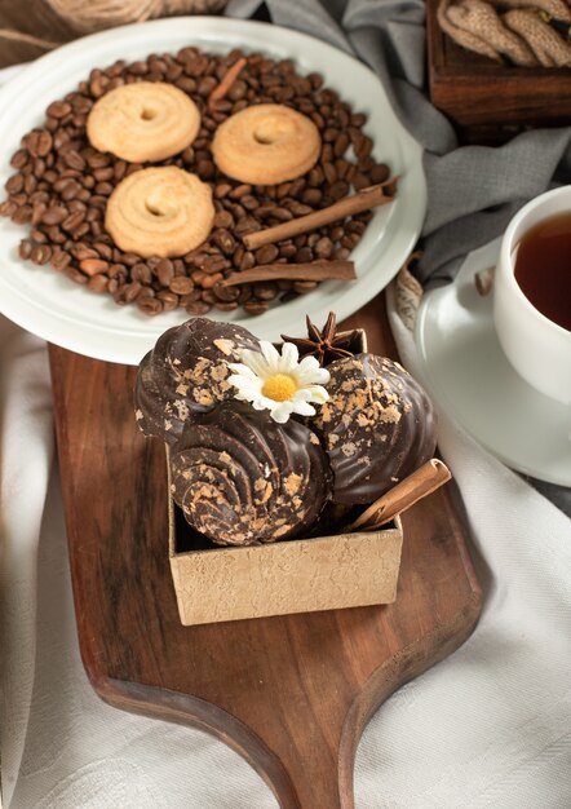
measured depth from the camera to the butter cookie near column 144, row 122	83.2 cm
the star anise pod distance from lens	65.7 cm
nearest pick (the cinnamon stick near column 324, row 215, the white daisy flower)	the white daisy flower
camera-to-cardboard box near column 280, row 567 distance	66.2 cm
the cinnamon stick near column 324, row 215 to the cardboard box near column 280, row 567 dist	20.8 cm
